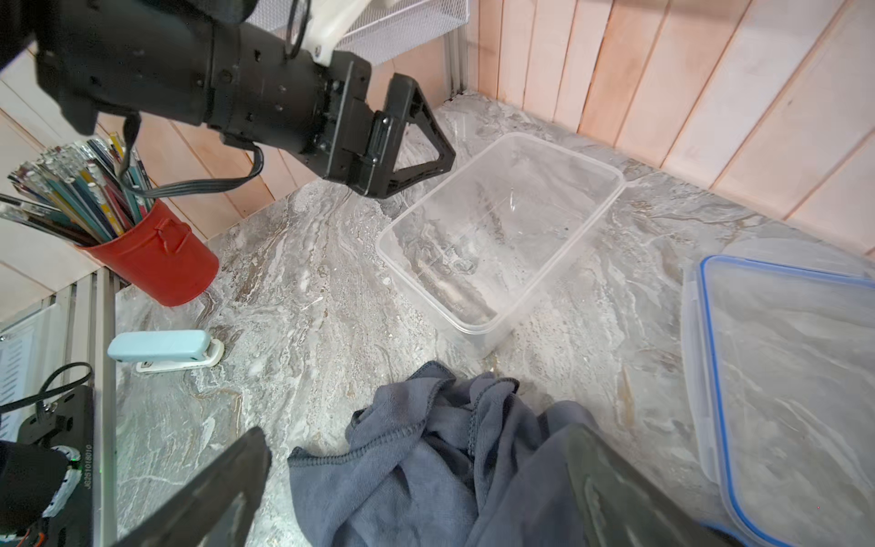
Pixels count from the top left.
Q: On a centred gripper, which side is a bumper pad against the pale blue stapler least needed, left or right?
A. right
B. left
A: A
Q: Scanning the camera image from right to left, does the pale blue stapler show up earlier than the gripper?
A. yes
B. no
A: B
